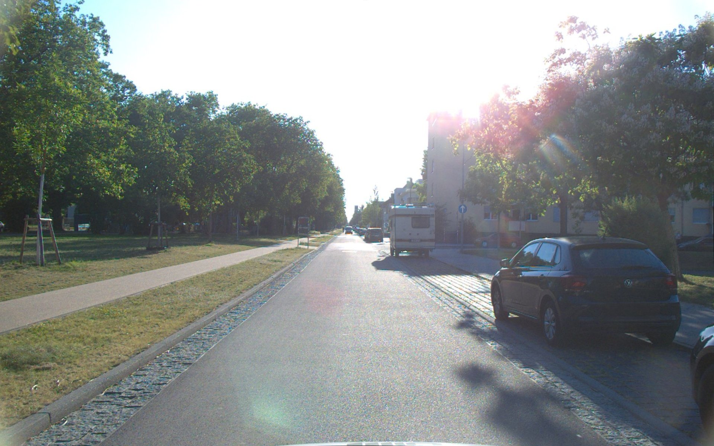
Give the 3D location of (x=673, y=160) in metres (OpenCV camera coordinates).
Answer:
(7.00, -1.26, 13.55)

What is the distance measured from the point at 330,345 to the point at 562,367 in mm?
2871

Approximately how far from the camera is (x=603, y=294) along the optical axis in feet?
24.2

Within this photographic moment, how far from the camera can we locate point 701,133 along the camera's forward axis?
12651mm

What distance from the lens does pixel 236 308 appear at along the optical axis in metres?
12.1

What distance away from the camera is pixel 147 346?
750 cm

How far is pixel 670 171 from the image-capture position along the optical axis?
13089mm

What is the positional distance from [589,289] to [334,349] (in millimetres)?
3327

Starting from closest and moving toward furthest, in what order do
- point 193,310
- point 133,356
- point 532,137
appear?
point 133,356
point 193,310
point 532,137

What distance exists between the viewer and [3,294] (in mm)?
11309

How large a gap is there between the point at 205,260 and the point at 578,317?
19053 mm

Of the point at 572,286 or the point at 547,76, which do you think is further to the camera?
the point at 547,76

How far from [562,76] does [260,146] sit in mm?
47454

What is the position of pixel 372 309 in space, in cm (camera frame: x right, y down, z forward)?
(19, 166, 1161)

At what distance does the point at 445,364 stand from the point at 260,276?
12497 mm

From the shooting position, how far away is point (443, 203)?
227 ft

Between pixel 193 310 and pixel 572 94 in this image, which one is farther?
pixel 572 94

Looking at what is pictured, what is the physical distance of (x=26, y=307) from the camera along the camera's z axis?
32.2 feet

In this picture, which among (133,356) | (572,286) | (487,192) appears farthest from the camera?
(487,192)

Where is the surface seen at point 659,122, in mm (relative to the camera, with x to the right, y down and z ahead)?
(6053, -1885, 12235)

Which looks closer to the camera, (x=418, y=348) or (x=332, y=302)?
(x=418, y=348)

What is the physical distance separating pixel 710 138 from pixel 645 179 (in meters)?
1.81

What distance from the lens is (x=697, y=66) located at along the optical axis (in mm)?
14777
